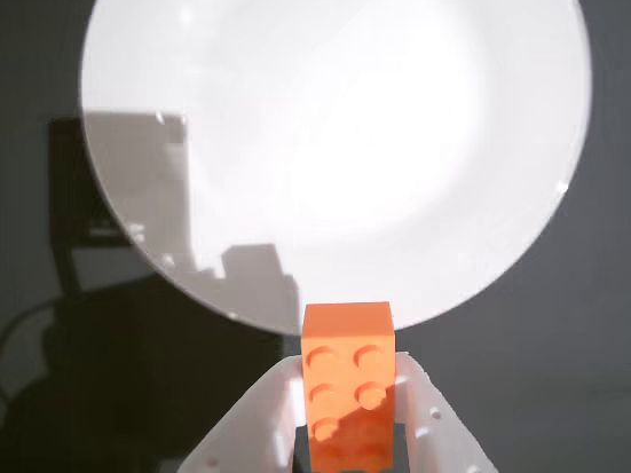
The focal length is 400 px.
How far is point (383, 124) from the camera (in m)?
0.15
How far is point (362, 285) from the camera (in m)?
0.14
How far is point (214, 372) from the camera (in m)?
0.16
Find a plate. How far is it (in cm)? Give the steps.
Pixel: (344, 95)
Edges: (85, 129), (586, 129)
Size in the image = 586 - 85 = 501 px
True size ≈ 17.4 cm
Depth = focal length · true size / size in the image = 400 · 17.4 / 501 = 13.9 cm
